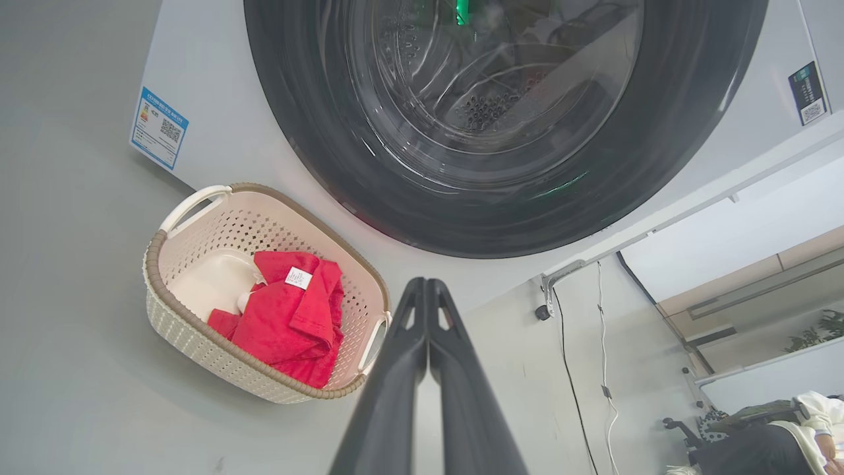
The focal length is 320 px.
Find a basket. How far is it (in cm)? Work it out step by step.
Position in the image: (198, 259)
Edge pixels: (215, 373), (318, 220)
Size in the image = √((318 − 215)² + (373 − 220)²) = 184 px
Actual size ≈ 23.2 cm
Distance from the camera = focal length × actual size ÷ size in the image = 320 × 23.2 ÷ 184 = 40.3 cm
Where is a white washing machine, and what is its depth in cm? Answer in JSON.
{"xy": [496, 134], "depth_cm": 38.6}
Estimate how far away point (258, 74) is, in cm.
32.5
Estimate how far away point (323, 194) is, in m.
0.449
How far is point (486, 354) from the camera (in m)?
0.874
